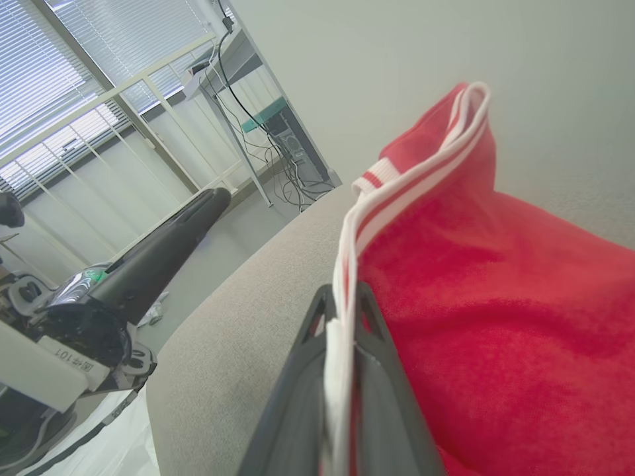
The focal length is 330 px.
Operator: Using depth, how far is the point at <415, 98> from the point at <169, 84>? [metres]
Robot: about 1.93 m
Operator: For this image, determine the depth of the point at <178, 48>. [metres]
Robot: about 2.08 m
Operator: For this image, determine the depth of the point at <415, 98>. [metres]
Robot: about 0.71 m
Operator: Tell me how far into the scene the point at <186, 174> sits, measured from the camera. [metres]
Robot: about 2.24 m
Operator: Does the point at <338, 113> appear closer to the camera than the point at <169, 84> in this picture? Yes or no?
Robot: yes
Operator: which one is more distant the point at <135, 158> or the point at <375, 75>
Robot: the point at <135, 158>
Operator: Not the pixel distance, the real one: how far is the point at <338, 113> from the point at <178, 48>? [metres]
Robot: about 1.72 m
